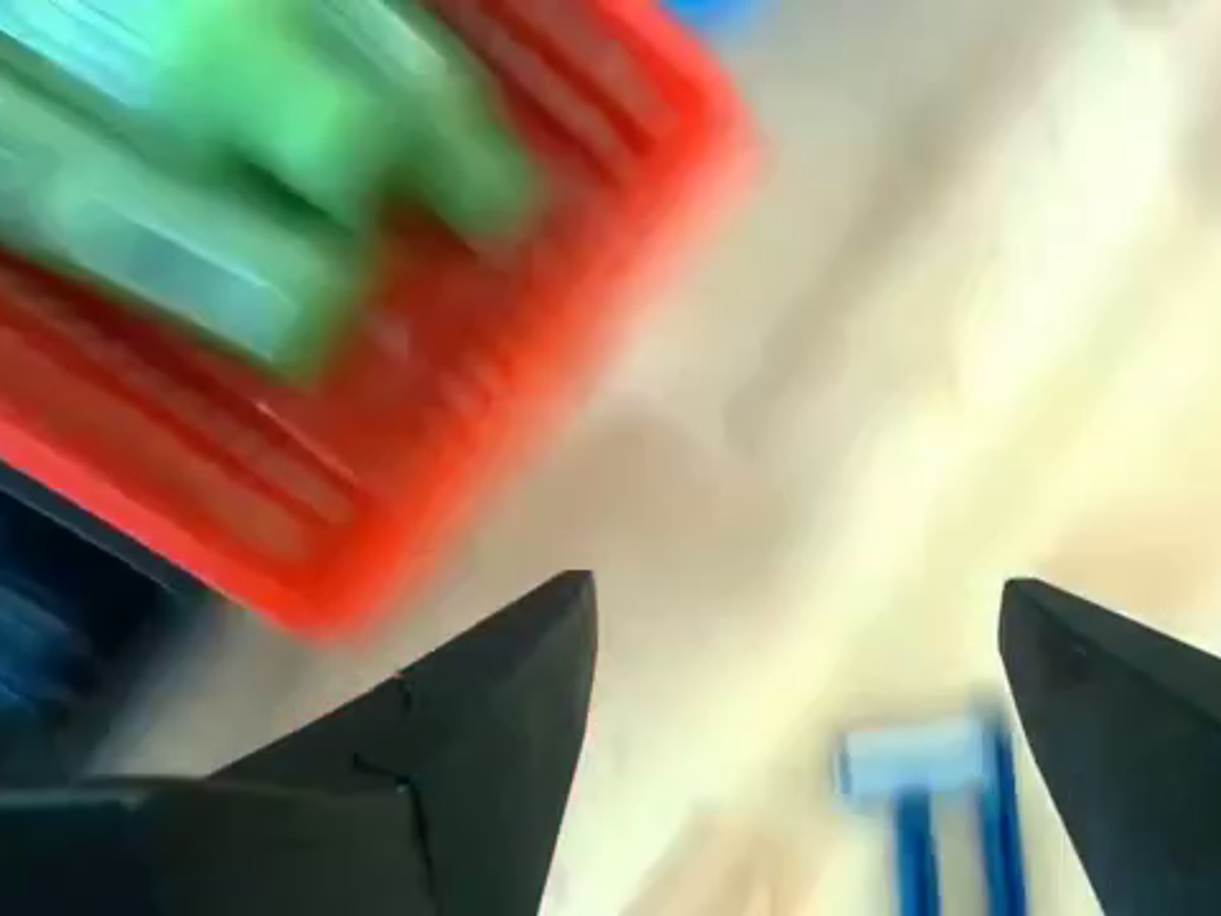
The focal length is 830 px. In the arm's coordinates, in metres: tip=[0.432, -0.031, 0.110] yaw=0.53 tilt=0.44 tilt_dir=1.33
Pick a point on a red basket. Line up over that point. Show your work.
Red basket: pixel (293, 487)
Spot straight below the gripper: (627, 520)
Error right in the picture ≈ -0.074 m
Error up in the picture ≈ 0.013 m
Picture right, in the arm's axes = (cos(yaw), sin(yaw)) = (cos(0.53), sin(0.53)) = (0.863, 0.506)
Picture up, in the arm's axes = (-sin(yaw), cos(yaw)) = (-0.506, 0.863)
Move = error right * picture right + error up * picture up = -0.074 * (0.863, 0.506) + 0.013 * (-0.506, 0.863) = (-0.070, -0.026) m
New position = tip + move = (0.432, -0.031) + (-0.070, -0.026) = (0.362, -0.057) m
Distance to move = sqrt((-0.070)^2 + (-0.026)^2) = 0.075 m
Lined up to begin with (within 0.02 m)? 0.075 >= 0.02, so no
